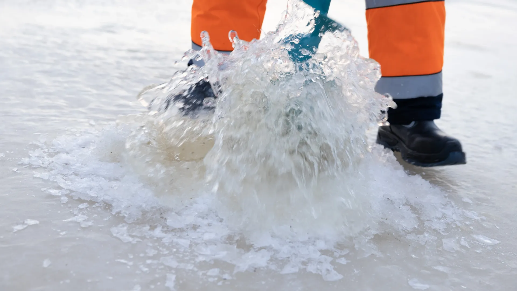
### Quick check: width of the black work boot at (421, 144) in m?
0.12

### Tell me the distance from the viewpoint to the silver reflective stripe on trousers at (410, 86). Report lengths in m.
1.86

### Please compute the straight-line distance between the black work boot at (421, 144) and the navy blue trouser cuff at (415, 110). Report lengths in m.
0.10

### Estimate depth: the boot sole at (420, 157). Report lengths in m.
1.86

